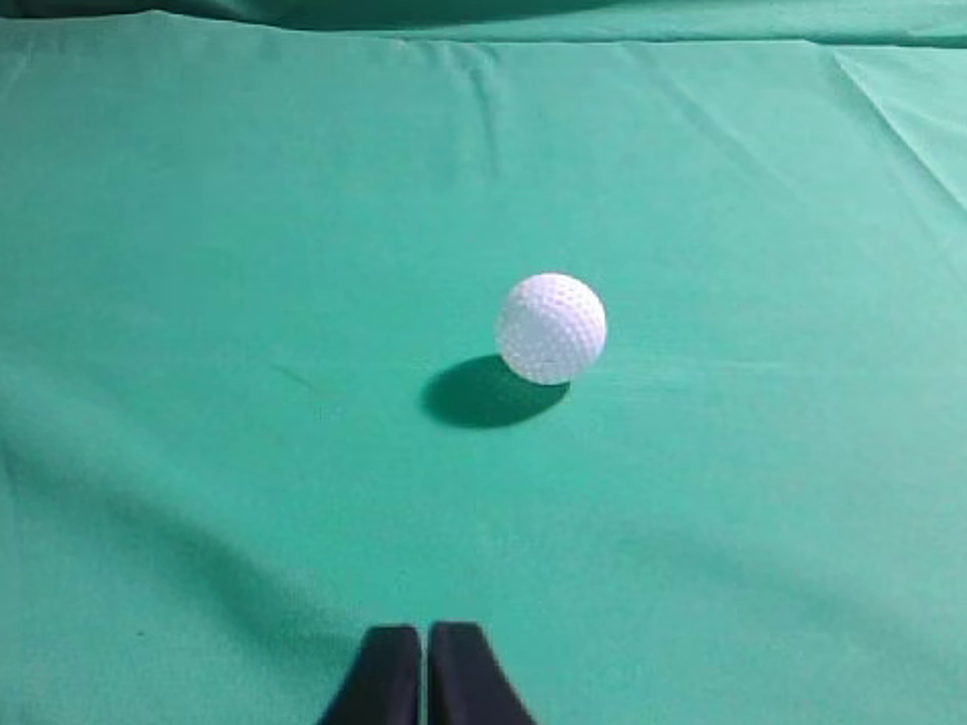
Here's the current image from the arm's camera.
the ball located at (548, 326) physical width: 3.5 cm
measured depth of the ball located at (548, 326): 31.4 cm
